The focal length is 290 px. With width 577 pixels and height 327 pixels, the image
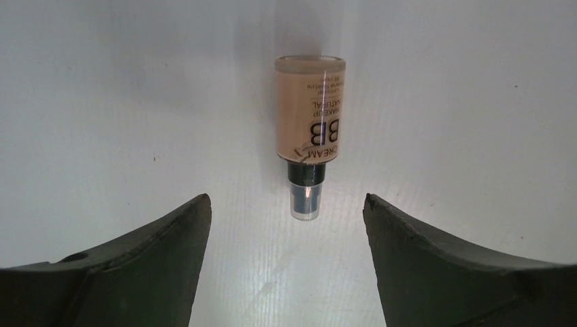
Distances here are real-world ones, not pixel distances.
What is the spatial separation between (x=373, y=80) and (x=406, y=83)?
0.021m

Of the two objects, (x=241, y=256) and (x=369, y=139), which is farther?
(x=241, y=256)

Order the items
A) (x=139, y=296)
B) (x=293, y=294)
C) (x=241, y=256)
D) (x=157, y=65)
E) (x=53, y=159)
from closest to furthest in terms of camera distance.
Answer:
(x=139, y=296) → (x=157, y=65) → (x=53, y=159) → (x=241, y=256) → (x=293, y=294)

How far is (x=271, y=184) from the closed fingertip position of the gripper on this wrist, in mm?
54

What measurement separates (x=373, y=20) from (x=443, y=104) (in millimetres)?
70

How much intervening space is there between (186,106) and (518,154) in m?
0.227

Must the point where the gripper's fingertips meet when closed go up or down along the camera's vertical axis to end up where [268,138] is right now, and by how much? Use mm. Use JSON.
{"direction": "up", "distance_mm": 34}

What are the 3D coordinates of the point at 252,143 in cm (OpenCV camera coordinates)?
(-2.4, -1.4, 18.7)

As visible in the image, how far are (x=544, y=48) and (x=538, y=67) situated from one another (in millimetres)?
11

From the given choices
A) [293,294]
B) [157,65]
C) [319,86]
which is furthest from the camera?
[293,294]

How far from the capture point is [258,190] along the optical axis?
20.3 cm

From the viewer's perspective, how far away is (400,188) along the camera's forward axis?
209 mm

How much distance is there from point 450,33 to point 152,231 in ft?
0.595

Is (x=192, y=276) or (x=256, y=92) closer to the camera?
(x=192, y=276)

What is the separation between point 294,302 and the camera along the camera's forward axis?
10.06 inches

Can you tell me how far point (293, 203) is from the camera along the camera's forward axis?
18.4cm

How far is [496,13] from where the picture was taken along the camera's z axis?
16.2cm

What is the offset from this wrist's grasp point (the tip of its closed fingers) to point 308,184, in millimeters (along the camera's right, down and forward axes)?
(12, -6, 20)

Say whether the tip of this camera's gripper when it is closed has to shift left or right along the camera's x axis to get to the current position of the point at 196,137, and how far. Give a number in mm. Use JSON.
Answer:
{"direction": "left", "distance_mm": 57}

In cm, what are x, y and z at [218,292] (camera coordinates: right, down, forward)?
(-6.0, 10.7, 24.4)

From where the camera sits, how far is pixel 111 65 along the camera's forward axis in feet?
0.530

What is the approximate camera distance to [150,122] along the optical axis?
0.177 meters

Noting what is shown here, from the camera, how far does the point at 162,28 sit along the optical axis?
155 mm

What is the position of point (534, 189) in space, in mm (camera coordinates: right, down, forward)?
(184, 19, 218)

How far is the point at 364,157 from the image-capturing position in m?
0.197

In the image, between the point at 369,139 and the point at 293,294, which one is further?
the point at 293,294

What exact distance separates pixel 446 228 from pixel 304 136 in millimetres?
154
